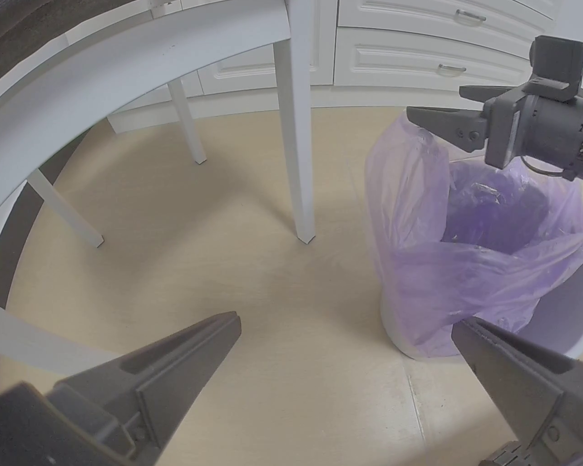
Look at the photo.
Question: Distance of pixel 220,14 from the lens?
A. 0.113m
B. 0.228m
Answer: A. 0.113m

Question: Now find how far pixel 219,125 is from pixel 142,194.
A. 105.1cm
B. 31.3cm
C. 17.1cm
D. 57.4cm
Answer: B. 31.3cm

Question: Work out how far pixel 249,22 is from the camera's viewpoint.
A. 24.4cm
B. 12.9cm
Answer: B. 12.9cm

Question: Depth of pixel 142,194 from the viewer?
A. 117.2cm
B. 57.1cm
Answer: B. 57.1cm

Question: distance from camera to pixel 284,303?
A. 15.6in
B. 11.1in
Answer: A. 15.6in

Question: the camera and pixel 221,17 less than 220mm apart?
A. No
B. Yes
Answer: B. Yes

